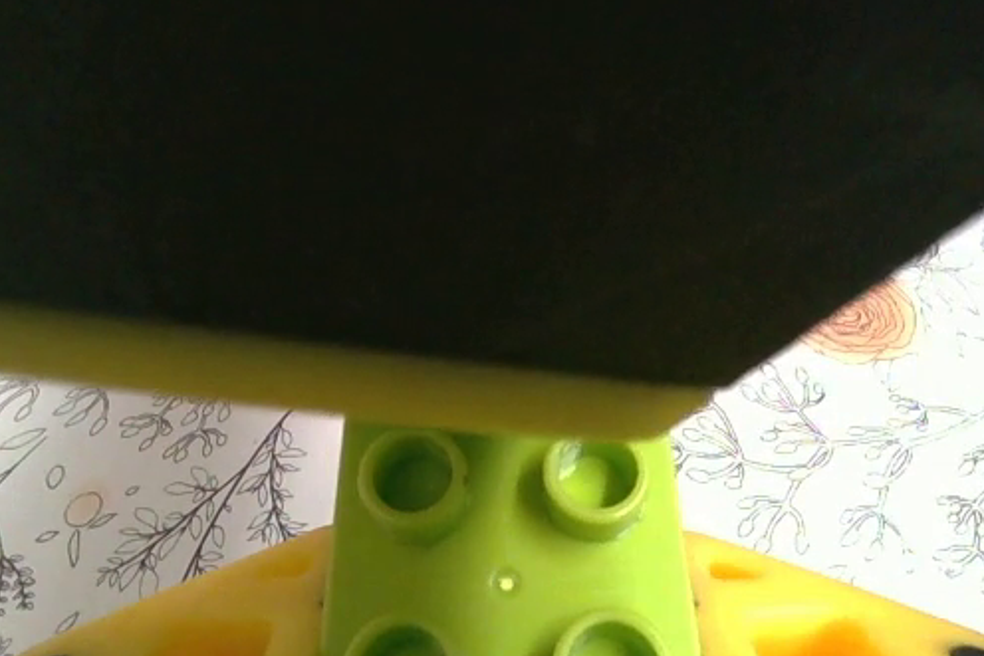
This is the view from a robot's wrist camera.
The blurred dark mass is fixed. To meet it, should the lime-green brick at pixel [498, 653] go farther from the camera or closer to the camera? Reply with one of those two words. closer
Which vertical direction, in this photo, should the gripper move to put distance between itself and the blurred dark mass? down
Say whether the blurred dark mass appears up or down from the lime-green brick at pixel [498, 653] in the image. up
